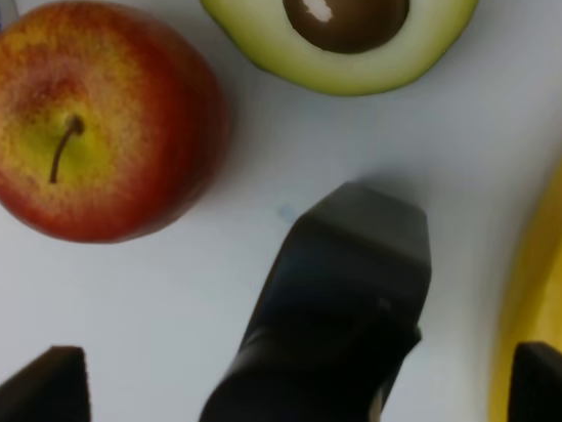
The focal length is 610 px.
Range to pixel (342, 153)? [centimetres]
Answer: 23.5
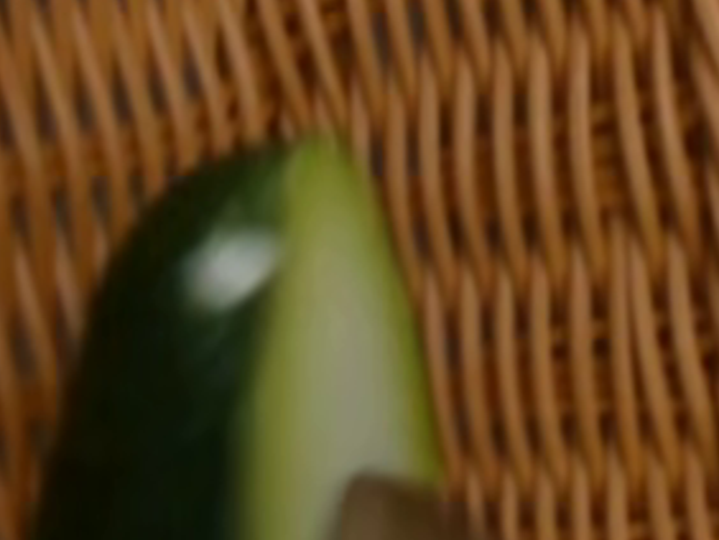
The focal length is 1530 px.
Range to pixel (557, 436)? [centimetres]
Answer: 18.2
